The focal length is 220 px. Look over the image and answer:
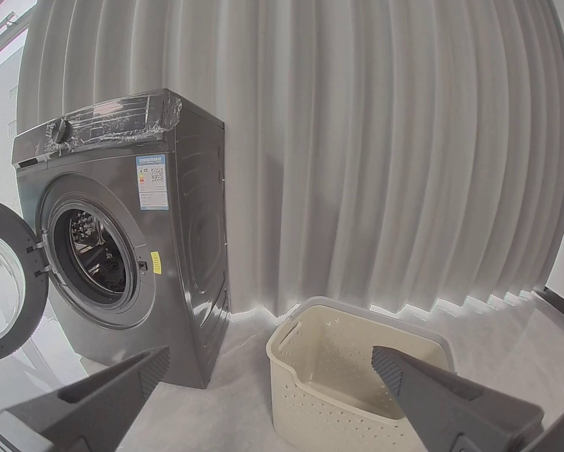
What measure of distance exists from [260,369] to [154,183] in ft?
2.283

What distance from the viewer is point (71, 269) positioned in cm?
49.9

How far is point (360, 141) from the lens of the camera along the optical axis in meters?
0.778

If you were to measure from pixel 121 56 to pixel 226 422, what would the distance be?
4.686 ft

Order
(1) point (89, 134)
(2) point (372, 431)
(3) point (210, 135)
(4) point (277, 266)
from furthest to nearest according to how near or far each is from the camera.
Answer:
1. (4) point (277, 266)
2. (3) point (210, 135)
3. (1) point (89, 134)
4. (2) point (372, 431)

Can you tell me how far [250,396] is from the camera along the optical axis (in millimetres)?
582

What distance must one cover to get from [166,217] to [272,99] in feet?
1.954

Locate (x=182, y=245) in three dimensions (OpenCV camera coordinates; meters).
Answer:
(-0.219, 0.043, 0.456)

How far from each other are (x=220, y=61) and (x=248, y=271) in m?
0.866

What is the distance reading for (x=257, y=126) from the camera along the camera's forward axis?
0.786m

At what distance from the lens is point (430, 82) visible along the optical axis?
2.269 ft

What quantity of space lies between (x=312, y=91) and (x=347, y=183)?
36.9cm

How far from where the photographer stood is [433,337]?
0.421m

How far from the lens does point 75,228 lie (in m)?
0.531

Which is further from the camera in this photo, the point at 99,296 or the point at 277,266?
the point at 277,266

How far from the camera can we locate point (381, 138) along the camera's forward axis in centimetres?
77.6

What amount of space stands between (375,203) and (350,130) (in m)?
0.300

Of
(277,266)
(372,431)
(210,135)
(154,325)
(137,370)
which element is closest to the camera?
(137,370)

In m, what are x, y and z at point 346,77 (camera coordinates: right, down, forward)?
(0.235, -0.531, 0.692)

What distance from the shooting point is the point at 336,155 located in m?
0.793

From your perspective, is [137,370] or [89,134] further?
[89,134]

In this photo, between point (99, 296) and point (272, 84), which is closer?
point (99, 296)

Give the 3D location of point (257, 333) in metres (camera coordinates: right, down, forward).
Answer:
(-0.103, 0.460, 0.878)
